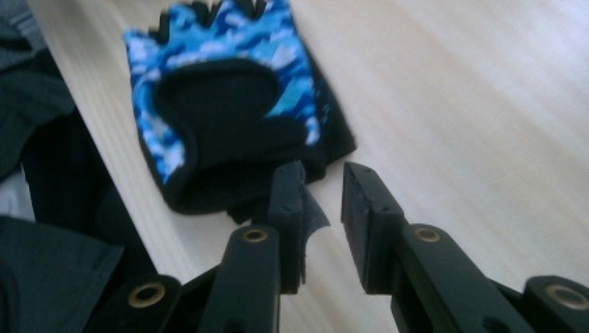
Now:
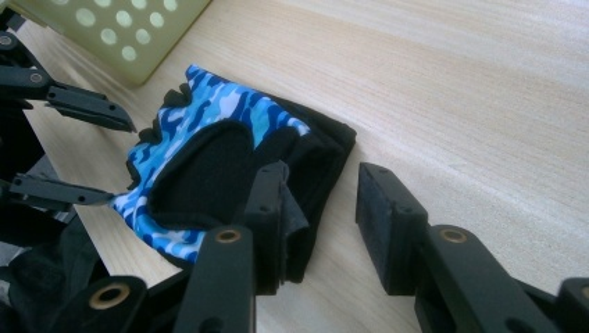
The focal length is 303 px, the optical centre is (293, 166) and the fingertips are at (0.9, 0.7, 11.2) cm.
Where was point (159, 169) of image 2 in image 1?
[188, 57]
